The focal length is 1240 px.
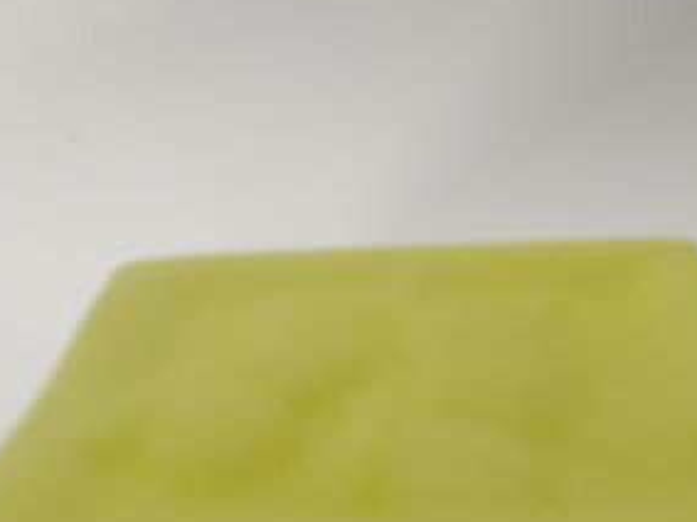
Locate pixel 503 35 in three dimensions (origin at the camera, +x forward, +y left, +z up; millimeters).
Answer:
(239, -30, 44)

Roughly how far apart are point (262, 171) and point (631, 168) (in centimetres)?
7.4

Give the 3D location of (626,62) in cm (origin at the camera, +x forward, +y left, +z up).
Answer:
(23.9, -5.4, 3.9)

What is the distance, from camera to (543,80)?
24.1 centimetres

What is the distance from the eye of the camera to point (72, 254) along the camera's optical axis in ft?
0.852

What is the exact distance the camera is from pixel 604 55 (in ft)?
0.783

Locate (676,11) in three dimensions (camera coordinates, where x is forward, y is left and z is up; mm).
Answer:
(235, -63, 48)

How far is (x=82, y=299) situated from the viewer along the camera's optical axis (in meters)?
0.262

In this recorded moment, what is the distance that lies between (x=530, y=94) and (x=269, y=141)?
5.3cm

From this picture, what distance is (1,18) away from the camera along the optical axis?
246 millimetres

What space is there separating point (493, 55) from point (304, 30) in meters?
0.037

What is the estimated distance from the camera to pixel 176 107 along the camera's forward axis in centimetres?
24.9

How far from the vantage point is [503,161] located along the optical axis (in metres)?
0.247

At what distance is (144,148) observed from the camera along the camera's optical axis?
252mm

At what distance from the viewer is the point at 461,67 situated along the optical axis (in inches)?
9.51

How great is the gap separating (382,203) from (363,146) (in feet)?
0.040
